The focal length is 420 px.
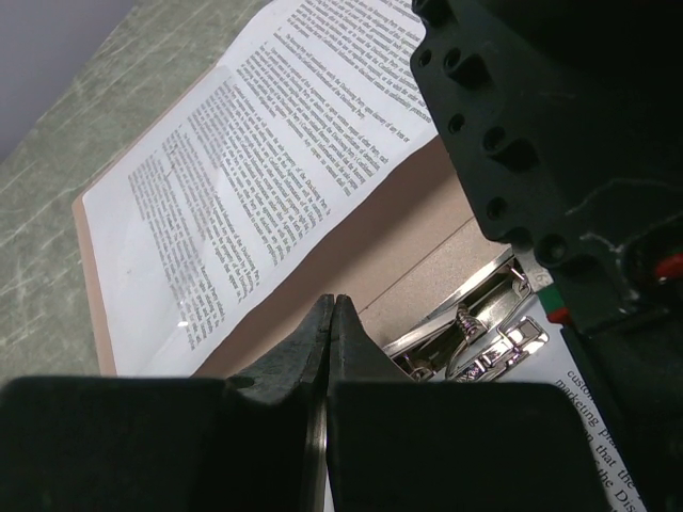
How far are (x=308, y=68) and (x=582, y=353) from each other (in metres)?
0.23

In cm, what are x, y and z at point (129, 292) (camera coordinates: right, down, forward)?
(-13.1, 2.3, 24.7)

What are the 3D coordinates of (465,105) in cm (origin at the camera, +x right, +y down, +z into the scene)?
(2.2, -2.9, 8.0)

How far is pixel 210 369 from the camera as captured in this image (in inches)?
7.71

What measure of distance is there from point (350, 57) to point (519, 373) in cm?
18.9

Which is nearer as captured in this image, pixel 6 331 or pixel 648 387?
pixel 648 387

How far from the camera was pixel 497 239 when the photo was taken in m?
0.07

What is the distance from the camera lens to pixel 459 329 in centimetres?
15.1

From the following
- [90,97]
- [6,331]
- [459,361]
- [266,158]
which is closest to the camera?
[459,361]

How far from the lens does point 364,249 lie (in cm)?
18.2

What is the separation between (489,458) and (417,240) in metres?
0.14

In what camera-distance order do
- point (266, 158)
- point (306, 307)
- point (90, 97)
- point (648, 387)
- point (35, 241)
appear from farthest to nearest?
point (90, 97) → point (35, 241) → point (266, 158) → point (306, 307) → point (648, 387)

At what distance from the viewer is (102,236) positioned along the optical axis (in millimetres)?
286

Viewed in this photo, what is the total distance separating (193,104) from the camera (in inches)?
11.67

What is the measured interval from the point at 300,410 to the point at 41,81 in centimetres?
53.6

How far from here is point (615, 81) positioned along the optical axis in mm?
57

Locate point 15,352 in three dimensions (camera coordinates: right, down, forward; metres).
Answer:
(-0.228, 0.067, 0.282)

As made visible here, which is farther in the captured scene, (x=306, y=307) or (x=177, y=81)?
(x=177, y=81)

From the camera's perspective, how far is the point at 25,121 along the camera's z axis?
0.45 m

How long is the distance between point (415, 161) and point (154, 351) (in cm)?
16.5

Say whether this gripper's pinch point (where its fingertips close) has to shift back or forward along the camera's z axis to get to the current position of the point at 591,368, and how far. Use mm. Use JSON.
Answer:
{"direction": "back", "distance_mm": 82}

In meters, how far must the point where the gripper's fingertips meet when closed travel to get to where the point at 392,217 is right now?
0.05

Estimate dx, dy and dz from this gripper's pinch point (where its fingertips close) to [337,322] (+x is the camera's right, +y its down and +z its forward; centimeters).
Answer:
(0.2, 0.0, -3.4)

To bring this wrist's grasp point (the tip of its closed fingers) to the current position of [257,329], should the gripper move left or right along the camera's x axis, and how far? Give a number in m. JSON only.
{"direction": "left", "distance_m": 0.037}

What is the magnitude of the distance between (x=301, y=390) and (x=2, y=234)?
0.42 metres

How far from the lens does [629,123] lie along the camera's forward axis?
5.5 centimetres

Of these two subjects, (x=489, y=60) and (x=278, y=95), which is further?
(x=278, y=95)
